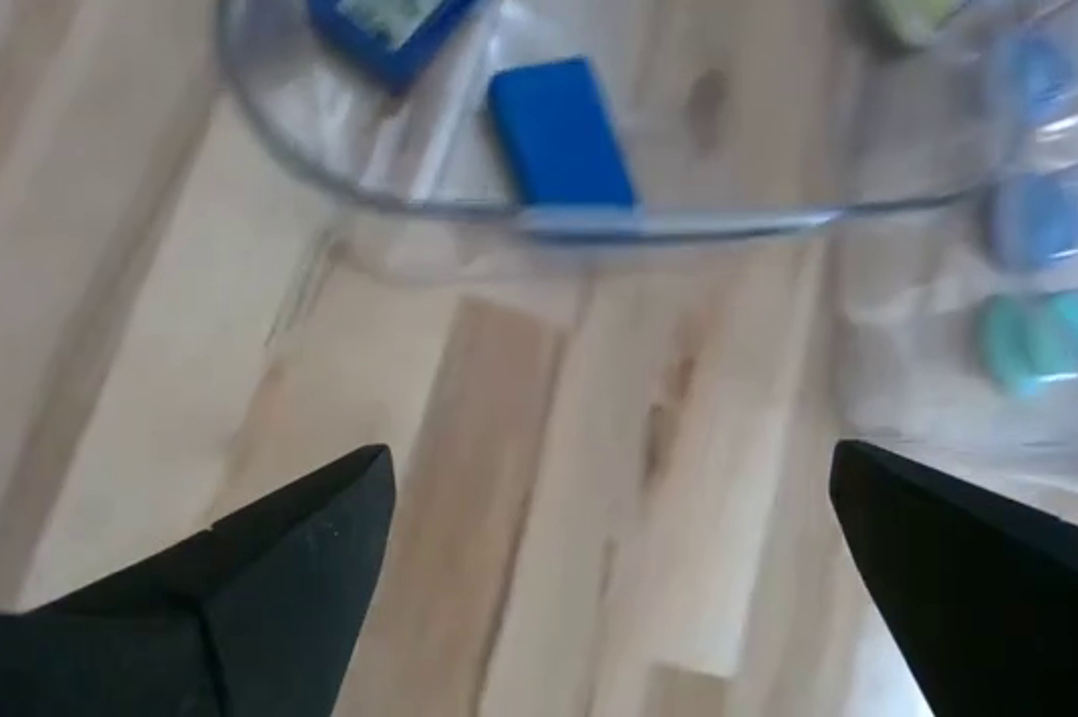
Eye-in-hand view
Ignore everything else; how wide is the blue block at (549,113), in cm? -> 4 cm
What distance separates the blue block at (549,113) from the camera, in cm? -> 21 cm
